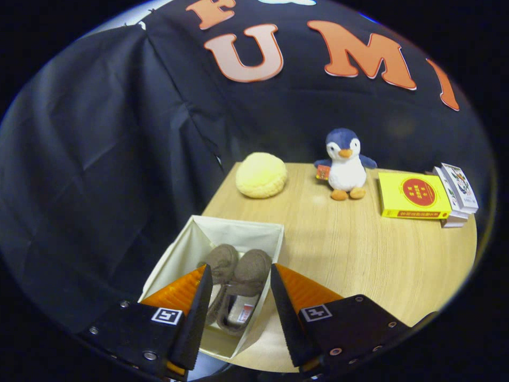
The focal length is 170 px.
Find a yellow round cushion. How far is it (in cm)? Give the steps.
Position in the image: (263, 173)
Edges: (236, 175), (286, 175)
Apparent size = 286 - 236 = 50 px
Physical size: about 15.7 cm
Distance from the camera = focal length * physical size / apparent size = 170 * 15.7 / 50 = 53.4 cm
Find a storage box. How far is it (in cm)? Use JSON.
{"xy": [208, 231], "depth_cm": 37.3}
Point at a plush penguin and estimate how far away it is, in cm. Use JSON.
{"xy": [348, 162], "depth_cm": 41.8}
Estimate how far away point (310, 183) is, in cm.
56.1
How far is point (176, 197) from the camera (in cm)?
90.2
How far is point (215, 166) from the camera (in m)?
1.021
